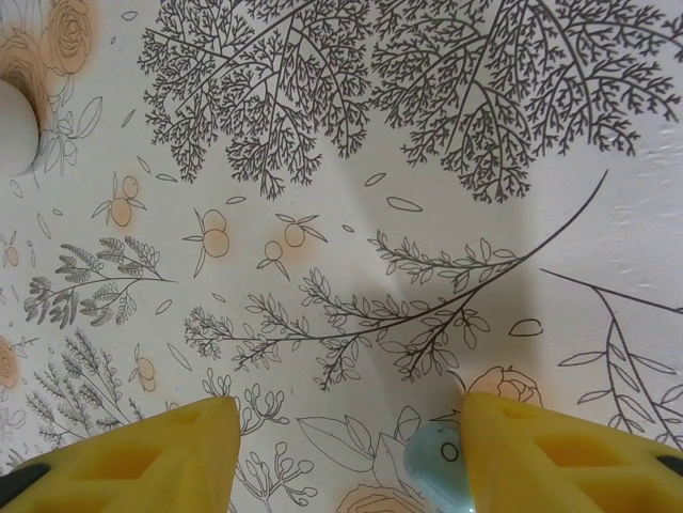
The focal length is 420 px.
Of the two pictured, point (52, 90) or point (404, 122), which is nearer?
point (404, 122)

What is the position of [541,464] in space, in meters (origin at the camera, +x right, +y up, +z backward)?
(0.029, -0.031, -0.062)

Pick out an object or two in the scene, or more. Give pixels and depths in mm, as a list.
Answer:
- table (352, 161): 105 mm

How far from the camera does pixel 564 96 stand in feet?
0.265

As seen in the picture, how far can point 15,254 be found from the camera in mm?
195

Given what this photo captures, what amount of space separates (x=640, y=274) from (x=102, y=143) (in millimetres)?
168

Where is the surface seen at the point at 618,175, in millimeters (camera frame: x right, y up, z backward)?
(52, 15, -79)

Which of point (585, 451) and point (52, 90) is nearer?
point (585, 451)

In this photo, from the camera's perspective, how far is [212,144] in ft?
0.413

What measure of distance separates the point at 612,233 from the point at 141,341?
155mm

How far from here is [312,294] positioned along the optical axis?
117mm

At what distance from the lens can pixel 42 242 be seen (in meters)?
0.182

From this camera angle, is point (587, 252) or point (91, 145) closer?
point (587, 252)

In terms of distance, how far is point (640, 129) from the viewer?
2.99 inches

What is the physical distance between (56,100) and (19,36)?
33 millimetres

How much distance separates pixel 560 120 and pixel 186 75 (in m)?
0.106

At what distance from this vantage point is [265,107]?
11.5cm

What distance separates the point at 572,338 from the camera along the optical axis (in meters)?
0.087
